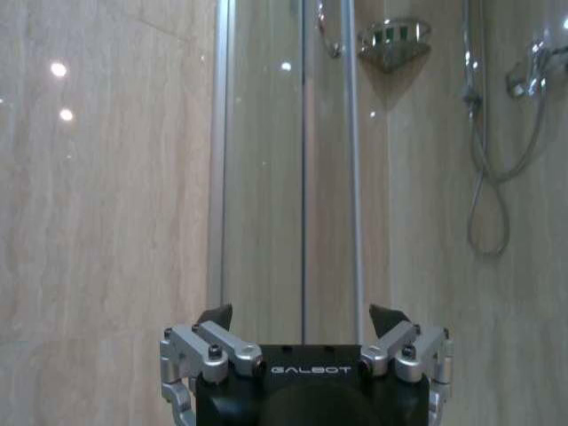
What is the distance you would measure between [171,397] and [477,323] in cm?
115.0

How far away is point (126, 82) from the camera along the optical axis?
0.729 m

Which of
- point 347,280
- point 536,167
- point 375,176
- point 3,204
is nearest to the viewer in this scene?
point 347,280

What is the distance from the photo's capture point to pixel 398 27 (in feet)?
4.176

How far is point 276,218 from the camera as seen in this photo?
60.8 centimetres

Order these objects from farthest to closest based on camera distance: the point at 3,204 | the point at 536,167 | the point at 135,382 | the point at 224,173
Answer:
the point at 536,167 > the point at 224,173 > the point at 135,382 > the point at 3,204

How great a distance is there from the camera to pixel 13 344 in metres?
0.581

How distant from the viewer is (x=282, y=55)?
633 millimetres

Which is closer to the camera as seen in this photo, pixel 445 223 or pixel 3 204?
pixel 3 204

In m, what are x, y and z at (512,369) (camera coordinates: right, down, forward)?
(0.727, 0.373, 0.921)

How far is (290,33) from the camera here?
606 mm

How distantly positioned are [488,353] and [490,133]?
57.7 centimetres

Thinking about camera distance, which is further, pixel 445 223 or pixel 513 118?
pixel 445 223

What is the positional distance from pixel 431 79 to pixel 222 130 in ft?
3.010

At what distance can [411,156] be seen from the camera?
126.4cm

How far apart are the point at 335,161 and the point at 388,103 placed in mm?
1010

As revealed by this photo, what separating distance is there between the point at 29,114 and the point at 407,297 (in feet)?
4.264

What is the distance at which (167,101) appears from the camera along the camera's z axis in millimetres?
784

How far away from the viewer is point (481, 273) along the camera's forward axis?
101.3cm

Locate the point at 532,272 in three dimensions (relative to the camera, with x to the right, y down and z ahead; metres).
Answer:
(0.774, 0.134, 0.905)

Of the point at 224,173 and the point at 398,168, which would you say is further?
the point at 398,168

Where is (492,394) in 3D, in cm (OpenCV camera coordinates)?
(68.7, 45.0, 95.8)

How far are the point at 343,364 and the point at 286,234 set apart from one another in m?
0.444
